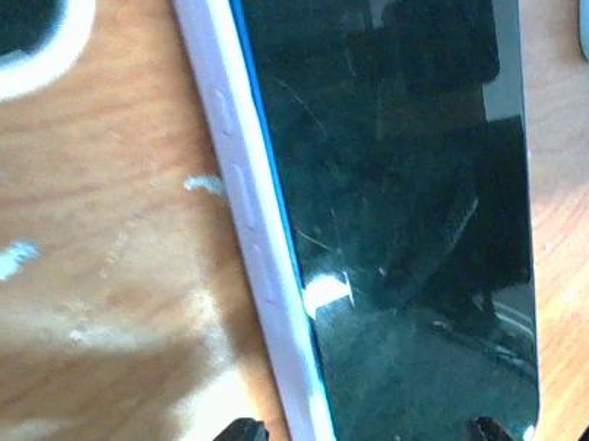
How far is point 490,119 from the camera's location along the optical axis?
0.139 m

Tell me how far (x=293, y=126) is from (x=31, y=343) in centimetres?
5.1

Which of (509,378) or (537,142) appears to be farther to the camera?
(537,142)

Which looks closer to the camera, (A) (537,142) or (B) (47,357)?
(B) (47,357)

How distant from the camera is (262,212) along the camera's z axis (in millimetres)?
97

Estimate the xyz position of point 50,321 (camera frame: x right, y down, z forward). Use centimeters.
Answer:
(-3.5, 1.5, 8.5)

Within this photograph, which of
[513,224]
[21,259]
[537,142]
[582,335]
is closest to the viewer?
[21,259]

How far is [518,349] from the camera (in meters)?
0.161

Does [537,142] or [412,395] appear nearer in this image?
[412,395]

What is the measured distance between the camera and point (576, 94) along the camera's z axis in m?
0.202

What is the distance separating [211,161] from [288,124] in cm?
1.5

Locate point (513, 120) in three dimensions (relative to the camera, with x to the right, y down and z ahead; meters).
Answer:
(0.058, -0.027, 0.147)

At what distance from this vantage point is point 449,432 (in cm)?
13.9

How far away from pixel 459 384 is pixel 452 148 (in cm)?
6.0

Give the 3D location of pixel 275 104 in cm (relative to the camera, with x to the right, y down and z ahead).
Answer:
(-0.3, -1.9, 9.4)

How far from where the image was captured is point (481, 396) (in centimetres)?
14.8

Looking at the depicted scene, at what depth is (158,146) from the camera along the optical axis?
94mm

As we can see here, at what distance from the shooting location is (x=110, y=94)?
88 mm

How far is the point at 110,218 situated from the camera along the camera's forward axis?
0.295ft

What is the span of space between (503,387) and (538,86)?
0.319ft

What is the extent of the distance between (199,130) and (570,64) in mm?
156

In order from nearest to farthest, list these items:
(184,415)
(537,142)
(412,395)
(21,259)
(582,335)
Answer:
(21,259), (184,415), (412,395), (537,142), (582,335)
